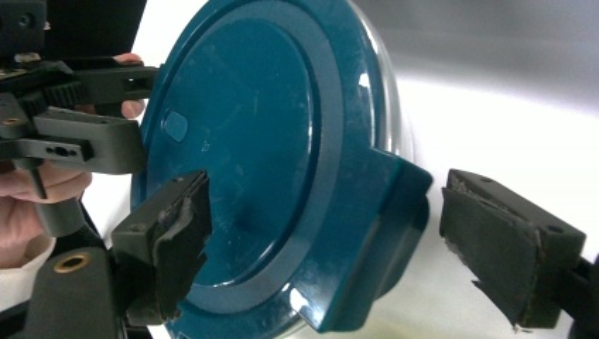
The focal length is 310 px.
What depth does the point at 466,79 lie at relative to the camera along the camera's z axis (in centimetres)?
12.9

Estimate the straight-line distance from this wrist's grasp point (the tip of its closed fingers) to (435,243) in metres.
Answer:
0.057

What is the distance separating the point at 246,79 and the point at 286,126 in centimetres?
3.0

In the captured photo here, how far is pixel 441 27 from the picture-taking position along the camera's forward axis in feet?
0.457

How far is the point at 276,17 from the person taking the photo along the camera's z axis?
4.33 inches

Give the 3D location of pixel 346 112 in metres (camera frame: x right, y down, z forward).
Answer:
(0.013, -0.016, 0.084)

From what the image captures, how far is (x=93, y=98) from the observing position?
0.184 metres

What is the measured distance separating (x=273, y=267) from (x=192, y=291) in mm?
32

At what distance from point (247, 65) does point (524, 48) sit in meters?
0.106

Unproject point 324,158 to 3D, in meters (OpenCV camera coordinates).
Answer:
(0.007, -0.003, 0.088)

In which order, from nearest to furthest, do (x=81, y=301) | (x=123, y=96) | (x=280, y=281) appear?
(x=81, y=301) → (x=280, y=281) → (x=123, y=96)

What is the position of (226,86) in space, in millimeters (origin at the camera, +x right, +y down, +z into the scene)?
(-29, -33, 122)

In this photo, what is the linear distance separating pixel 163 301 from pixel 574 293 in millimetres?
81

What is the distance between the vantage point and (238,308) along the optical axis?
0.332 ft

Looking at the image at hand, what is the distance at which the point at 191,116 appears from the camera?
13.7 cm

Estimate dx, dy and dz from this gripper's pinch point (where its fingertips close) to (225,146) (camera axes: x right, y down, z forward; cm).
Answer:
(-3.7, -1.5, 0.6)

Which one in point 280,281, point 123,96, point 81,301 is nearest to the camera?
point 81,301

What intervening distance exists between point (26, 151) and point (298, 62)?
117 millimetres

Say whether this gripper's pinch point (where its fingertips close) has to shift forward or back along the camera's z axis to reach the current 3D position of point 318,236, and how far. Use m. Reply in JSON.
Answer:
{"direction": "back", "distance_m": 0.029}

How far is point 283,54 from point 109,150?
7.9 cm

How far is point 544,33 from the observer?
0.114 metres

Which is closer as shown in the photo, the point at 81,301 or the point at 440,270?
the point at 81,301

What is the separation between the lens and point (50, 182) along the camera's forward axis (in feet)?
0.566

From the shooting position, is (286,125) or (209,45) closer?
(286,125)

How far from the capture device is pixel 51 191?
0.587ft

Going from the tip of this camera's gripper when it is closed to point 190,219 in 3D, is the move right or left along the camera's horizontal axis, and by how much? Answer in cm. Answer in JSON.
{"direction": "left", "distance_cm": 3.6}

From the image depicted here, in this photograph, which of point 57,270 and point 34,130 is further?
point 34,130
